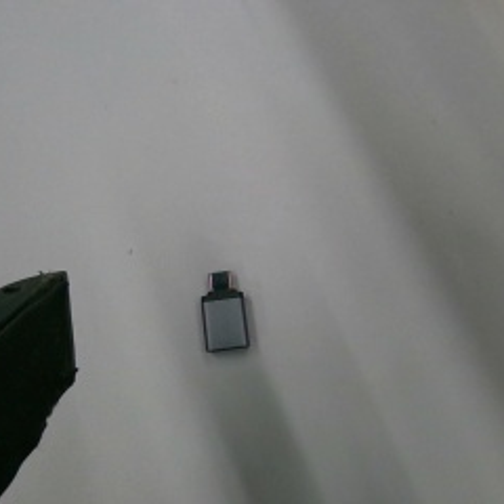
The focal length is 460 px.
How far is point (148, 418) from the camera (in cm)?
14.8
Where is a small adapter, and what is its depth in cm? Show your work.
Position in the image: (223, 309)
Edges: (219, 272), (228, 349)
Size in the image = sqrt((228 - 219)^2 + (349 - 272)^2) = 78 px
Actual size: about 2.6 cm
Distance from the camera = focal length * actual size / size in the image = 460 * 2.6 / 78 = 15.3 cm
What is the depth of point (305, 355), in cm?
15.3
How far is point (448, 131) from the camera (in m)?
0.177
